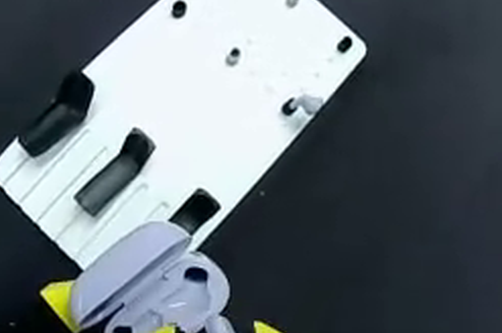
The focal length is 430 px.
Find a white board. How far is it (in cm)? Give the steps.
Pixel: (169, 78)
Edges: (114, 43), (250, 188)
Size in the image = sqrt((250 - 114)^2 + (188 - 43)^2) = 199 px
Actual size: about 15.8 cm
Distance from the camera = focal length * actual size / size in the image = 430 * 15.8 / 199 = 34.1 cm
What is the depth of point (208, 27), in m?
0.339
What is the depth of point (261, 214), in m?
0.329
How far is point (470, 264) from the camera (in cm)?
35.5
